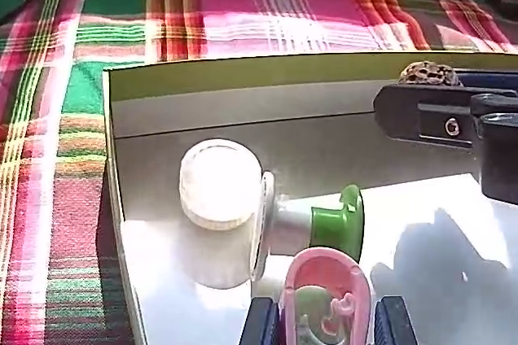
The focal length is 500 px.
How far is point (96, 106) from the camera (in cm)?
19.4
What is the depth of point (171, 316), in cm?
14.6
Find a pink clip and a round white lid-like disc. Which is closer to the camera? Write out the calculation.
Pink clip: pixel (322, 266), depth ≈ 12.4 cm
Round white lid-like disc: pixel (217, 171), depth ≈ 16.4 cm
Compare the depths: 12.4 < 16.4
Closer: pink clip
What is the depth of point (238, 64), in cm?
18.1
